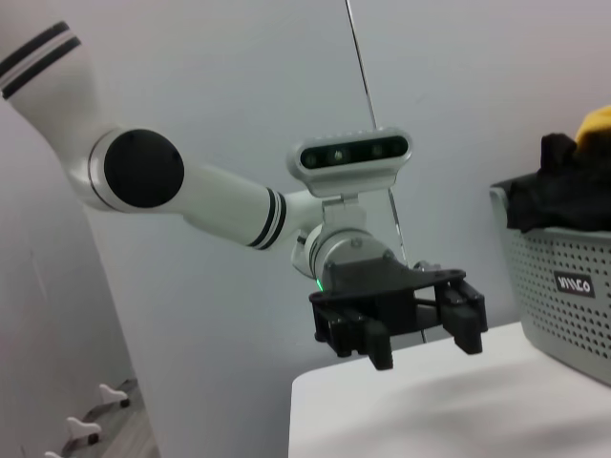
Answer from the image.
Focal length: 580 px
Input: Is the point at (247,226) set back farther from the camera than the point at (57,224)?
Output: no
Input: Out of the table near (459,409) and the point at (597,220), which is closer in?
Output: the point at (597,220)
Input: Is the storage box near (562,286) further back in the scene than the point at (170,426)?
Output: no
